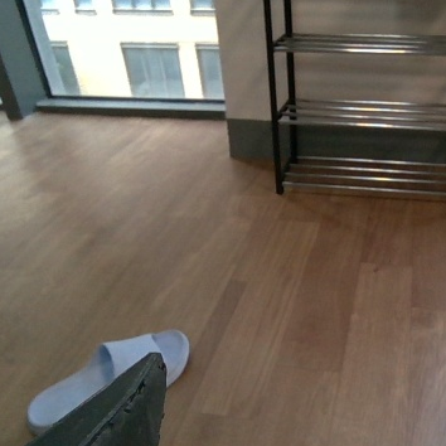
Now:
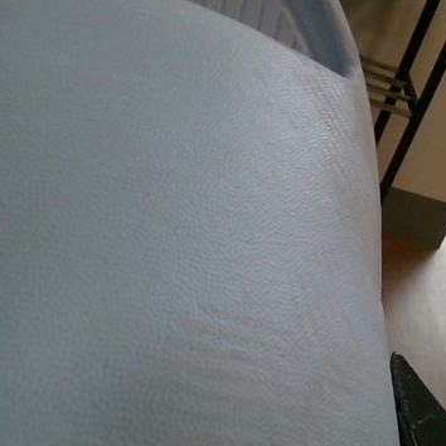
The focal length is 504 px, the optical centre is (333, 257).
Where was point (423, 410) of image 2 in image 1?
on the gripper
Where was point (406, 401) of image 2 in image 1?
on the gripper
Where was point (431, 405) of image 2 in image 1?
on the gripper
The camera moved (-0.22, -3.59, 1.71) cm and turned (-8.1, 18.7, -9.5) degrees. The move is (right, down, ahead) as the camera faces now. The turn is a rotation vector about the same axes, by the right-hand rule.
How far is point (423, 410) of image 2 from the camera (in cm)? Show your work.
In image 1: it moves with the camera, so can't triangulate
Depth ≈ 7.6 cm
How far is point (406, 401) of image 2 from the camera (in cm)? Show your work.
In image 1: it moves with the camera, so can't triangulate
Depth ≈ 7.6 cm
